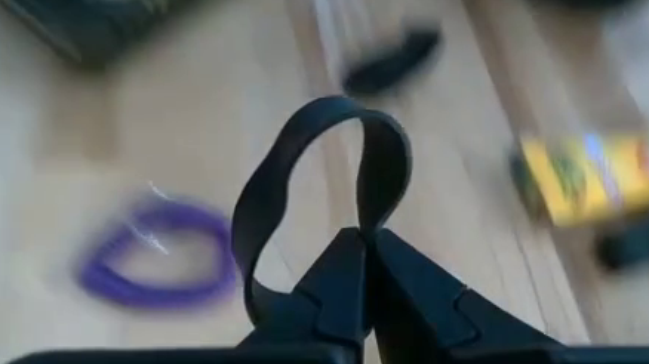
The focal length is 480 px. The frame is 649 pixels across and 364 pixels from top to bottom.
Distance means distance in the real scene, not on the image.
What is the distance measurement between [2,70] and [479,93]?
0.220 meters

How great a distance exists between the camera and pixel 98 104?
200 mm

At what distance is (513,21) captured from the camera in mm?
276

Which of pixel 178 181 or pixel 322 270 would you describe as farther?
pixel 178 181

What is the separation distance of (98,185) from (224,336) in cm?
7.5

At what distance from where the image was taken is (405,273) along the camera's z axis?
3.18 inches

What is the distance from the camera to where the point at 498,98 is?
24.6 centimetres

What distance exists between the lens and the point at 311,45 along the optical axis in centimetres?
23.8

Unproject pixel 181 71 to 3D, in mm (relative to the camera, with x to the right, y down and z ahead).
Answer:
(-65, -50, 215)

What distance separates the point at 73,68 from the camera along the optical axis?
205 mm

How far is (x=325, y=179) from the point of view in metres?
0.206

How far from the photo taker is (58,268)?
16.9 cm

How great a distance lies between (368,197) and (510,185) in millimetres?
137

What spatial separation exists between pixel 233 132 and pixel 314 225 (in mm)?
54

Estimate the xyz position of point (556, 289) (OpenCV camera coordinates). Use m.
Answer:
(0.098, 0.045, 0.204)

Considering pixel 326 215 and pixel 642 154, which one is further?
pixel 642 154

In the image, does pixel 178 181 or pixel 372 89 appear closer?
pixel 178 181
